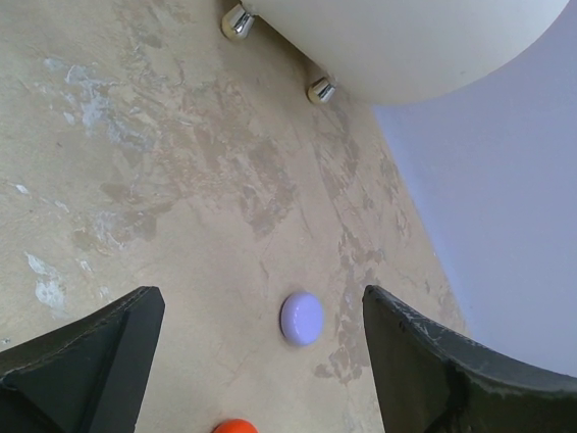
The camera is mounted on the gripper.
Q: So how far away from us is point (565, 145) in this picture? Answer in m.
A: I'd say 0.508 meters.
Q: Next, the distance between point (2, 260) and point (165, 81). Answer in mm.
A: Somewhere around 168 millimeters.
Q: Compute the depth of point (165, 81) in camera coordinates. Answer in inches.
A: Approximately 11.8 inches.
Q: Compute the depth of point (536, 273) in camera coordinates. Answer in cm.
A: Point (536, 273) sits about 65.7 centimeters away.
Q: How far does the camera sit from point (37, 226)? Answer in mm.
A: The camera is 219 millimeters from point (37, 226).
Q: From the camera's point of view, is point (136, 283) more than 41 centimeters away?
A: no
